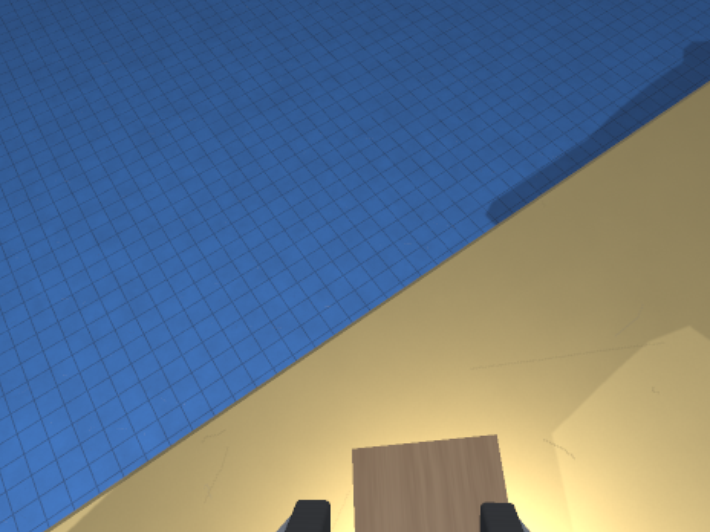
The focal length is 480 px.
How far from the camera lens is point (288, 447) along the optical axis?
157mm

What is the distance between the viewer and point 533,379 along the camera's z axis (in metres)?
0.157

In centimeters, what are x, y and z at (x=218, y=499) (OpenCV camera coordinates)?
(-4.1, 7.1, 15.3)

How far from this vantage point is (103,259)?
4.308 ft

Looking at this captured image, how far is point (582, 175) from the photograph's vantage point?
19.3 centimetres

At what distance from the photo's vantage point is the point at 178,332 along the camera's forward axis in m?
1.191

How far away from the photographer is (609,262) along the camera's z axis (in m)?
0.173

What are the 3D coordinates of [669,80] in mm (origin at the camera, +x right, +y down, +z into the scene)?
(978, -578, 1397)

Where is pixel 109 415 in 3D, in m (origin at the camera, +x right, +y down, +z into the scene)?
(-0.528, 0.325, 1.117)

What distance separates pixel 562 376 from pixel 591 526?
0.146 ft

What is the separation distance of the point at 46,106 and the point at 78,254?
1.942 ft

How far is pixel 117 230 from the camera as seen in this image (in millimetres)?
1352

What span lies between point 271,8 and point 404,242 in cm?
106.9

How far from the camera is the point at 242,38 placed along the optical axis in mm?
1674

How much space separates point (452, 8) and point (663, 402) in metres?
1.791

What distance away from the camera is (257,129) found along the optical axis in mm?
1473

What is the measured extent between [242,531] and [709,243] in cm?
19.2
